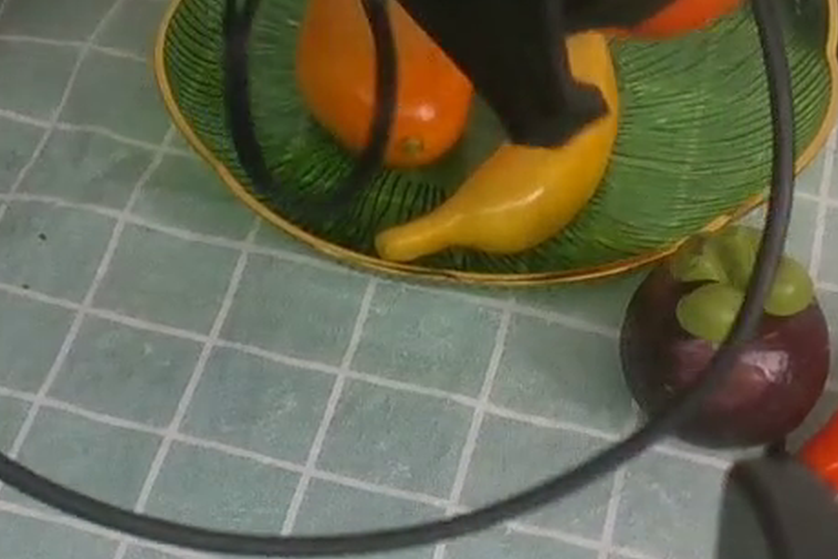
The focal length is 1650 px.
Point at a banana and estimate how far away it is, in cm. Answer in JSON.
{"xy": [528, 189], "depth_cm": 55.5}
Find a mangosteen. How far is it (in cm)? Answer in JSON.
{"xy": [756, 408], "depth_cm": 50.3}
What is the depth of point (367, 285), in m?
0.587
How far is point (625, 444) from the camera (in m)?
0.508
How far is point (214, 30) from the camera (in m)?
0.651
